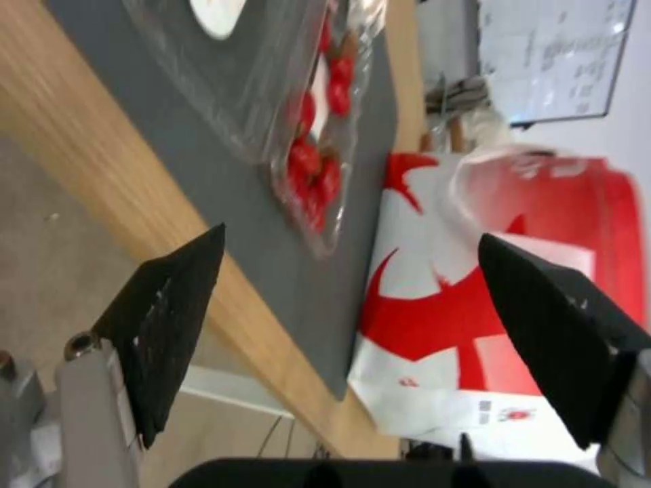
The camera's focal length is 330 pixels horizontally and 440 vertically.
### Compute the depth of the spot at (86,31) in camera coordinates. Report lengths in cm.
13 centimetres.

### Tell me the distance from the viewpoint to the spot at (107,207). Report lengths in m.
Somewhere near 0.14 metres.

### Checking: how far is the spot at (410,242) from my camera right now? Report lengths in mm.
It's about 426 millimetres away.

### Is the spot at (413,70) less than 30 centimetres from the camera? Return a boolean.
False

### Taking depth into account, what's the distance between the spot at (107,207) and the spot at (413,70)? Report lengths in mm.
The distance is about 688 millimetres.

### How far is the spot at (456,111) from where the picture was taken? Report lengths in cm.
It's roughly 204 centimetres from the lens.

